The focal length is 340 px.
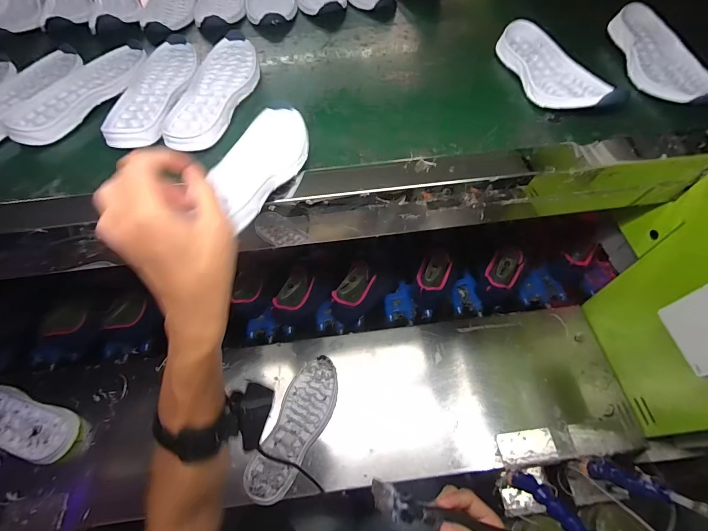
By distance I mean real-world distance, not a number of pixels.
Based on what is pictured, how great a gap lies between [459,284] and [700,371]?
0.383 m

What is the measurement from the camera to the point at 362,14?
60.6 centimetres

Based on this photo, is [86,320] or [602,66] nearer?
[602,66]

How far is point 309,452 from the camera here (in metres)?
0.540

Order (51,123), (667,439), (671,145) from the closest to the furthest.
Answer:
(671,145) < (51,123) < (667,439)

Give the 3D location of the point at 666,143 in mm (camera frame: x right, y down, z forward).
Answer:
(358, -139, 395)

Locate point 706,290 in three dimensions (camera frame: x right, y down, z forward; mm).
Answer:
(388, 28, 379)

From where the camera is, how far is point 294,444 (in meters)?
0.535

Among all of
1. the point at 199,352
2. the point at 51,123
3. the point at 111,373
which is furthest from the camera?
the point at 111,373

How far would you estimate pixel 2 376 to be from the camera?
0.676 m

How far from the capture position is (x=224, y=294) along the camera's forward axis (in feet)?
0.898

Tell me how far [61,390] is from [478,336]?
2.483 ft

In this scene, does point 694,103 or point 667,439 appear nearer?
point 694,103

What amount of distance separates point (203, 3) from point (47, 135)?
0.362 meters

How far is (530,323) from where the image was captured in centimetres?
70.6

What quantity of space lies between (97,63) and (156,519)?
24.13 inches

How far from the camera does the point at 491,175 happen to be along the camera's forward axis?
1.272 feet

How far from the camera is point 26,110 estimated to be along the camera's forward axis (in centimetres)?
46.1

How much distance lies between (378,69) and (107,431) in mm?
729

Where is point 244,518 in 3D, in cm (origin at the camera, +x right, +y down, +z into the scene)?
(-25.3, 58.4, 79.7)

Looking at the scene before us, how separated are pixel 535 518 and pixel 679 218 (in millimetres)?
470

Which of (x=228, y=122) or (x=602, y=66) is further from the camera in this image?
(x=602, y=66)

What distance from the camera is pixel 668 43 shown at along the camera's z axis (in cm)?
48.7
